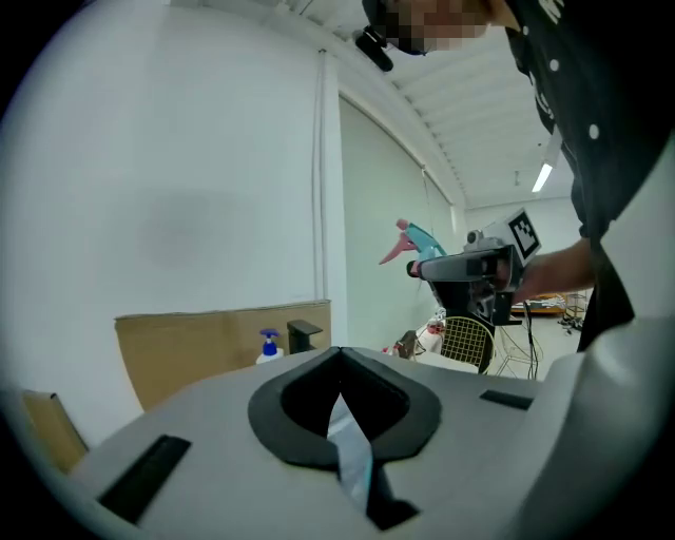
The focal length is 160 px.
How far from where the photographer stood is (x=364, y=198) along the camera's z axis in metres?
1.067

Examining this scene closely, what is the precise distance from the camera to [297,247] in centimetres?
54.1

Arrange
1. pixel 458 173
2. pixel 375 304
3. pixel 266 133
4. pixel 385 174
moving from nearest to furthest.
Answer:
pixel 266 133
pixel 375 304
pixel 385 174
pixel 458 173

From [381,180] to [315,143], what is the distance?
81.5 cm

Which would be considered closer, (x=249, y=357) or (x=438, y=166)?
(x=249, y=357)

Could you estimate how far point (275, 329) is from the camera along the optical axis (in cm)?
45.2

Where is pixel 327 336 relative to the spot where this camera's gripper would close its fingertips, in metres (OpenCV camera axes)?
(-0.051, 0.198, 0.452)

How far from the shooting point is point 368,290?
1.049 meters

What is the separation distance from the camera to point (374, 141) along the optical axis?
4.075 ft

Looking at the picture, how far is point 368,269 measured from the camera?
3.453ft

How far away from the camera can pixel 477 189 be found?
2.625 m

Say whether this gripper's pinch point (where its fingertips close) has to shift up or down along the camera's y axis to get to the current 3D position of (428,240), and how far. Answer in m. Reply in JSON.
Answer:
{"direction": "up", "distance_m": 0.089}

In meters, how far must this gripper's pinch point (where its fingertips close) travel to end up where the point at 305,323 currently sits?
0.353

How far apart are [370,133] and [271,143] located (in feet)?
4.024

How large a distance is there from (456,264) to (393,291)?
1.177 meters

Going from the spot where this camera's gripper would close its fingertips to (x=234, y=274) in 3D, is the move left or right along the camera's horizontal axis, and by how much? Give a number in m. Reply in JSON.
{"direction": "left", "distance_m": 0.307}

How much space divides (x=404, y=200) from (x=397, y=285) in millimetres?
875

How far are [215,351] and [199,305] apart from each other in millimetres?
132

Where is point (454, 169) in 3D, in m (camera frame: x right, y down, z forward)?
(2.177, -1.901, 2.343)

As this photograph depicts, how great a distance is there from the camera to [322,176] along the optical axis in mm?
600

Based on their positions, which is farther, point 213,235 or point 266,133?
point 266,133

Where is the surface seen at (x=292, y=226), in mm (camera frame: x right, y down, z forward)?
(-162, -149, 531)

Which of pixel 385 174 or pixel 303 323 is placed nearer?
pixel 303 323

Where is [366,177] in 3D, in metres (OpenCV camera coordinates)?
(0.207, -0.696, 1.104)

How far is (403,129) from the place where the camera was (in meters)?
1.472

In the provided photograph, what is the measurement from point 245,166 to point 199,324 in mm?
494

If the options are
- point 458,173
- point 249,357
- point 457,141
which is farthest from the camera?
point 458,173
